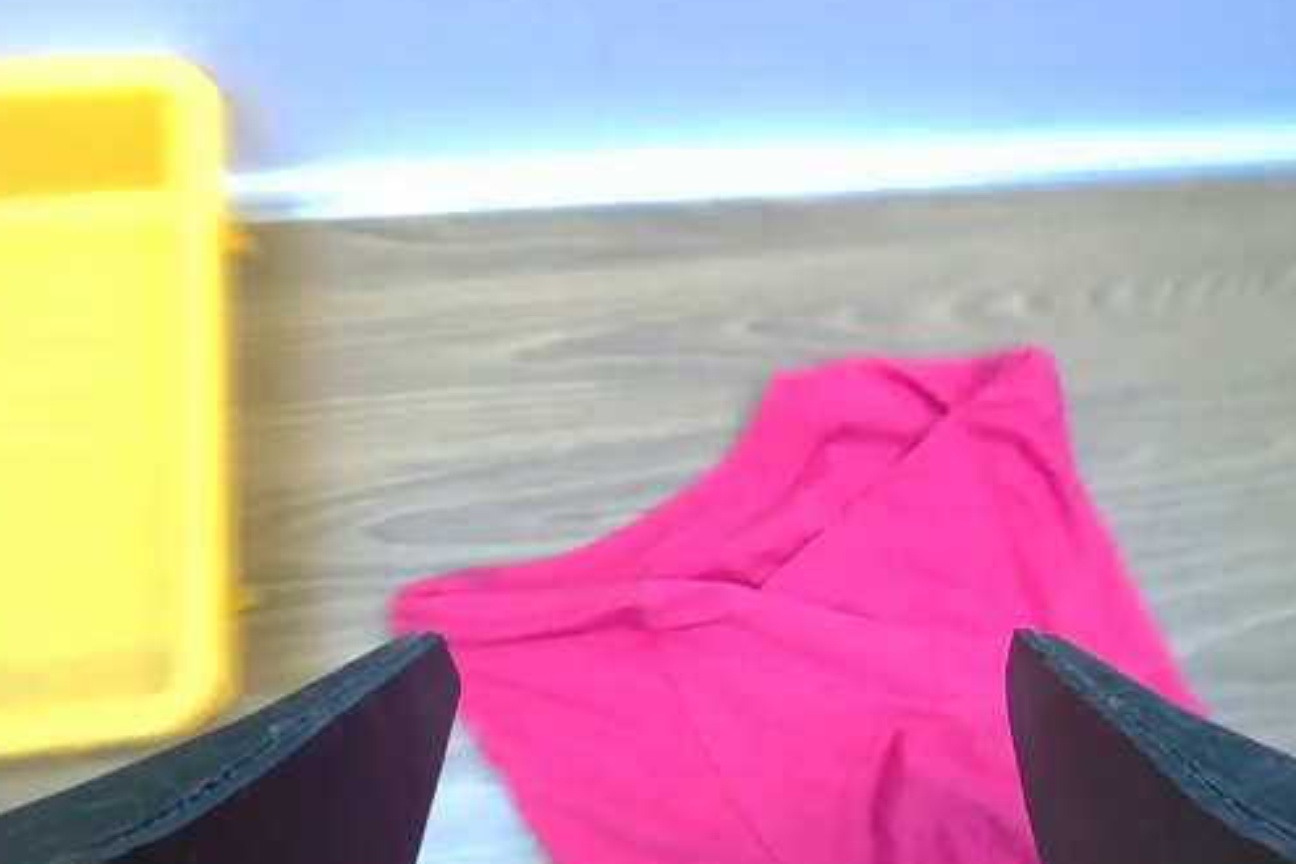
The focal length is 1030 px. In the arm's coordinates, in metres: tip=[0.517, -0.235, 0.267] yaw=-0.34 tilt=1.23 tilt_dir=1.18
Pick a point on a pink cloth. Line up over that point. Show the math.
Pink cloth: at (737, 708)
Where the gripper would land: (666, 800)
Offset right in the image ~ 0.026 m
Offset up in the image ~ 0.034 m
Image right, in the arm's axes = (cos(yaw), sin(yaw)) = (cos(-0.34), sin(-0.34)) = (0.943, -0.333)
Image up, in the arm's axes = (-sin(yaw), cos(yaw)) = (0.333, 0.943)
Move = offset right * image right + offset up * image up = 0.026 * (0.943, -0.333) + 0.034 * (0.333, 0.943) = (0.036, 0.023) m
New position = tip + move = (0.517, -0.235) + (0.036, 0.023) = (0.553, -0.212) m
Distance to move = sqrt(0.036**2 + 0.023**2) = 0.043 m
Lined up before the move (within 0.02 m)? 0.043 >= 0.02, so no
